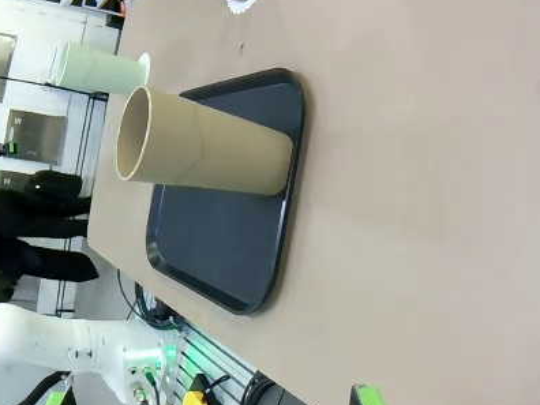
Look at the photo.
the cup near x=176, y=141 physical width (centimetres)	7
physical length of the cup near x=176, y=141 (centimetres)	17
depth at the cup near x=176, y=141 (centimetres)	40
